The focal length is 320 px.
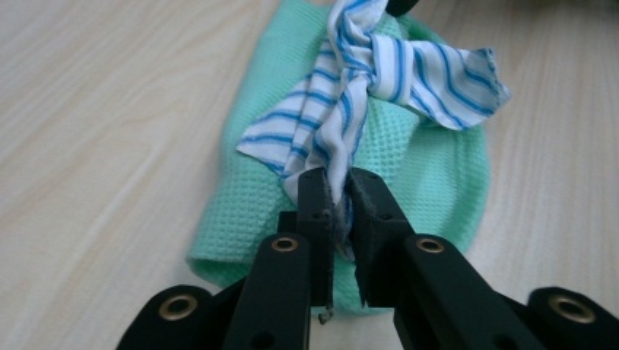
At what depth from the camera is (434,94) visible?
0.466ft

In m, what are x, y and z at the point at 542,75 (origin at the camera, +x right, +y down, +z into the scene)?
(0.143, -0.062, 0.193)

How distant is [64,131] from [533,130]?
0.813 feet

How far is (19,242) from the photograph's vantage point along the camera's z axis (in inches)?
5.24

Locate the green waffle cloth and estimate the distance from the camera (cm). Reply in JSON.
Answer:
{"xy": [429, 168], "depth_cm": 14.5}

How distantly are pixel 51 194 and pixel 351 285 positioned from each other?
0.140 m

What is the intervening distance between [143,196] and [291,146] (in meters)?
0.076

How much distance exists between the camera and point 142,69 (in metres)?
0.182

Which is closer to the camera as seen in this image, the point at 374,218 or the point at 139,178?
the point at 374,218

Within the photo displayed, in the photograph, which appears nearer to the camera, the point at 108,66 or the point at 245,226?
the point at 245,226

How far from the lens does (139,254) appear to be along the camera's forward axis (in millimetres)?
133

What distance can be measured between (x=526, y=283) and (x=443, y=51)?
10.6 cm

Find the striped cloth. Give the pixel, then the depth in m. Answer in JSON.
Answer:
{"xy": [380, 80], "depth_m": 0.127}

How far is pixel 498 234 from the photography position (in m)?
0.144

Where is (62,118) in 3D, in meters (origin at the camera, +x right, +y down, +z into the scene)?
(-0.129, -0.029, 0.164)

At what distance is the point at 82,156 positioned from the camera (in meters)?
0.154

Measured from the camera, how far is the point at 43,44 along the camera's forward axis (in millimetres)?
188

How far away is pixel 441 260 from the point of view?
0.212 feet

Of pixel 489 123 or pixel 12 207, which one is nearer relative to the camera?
pixel 12 207
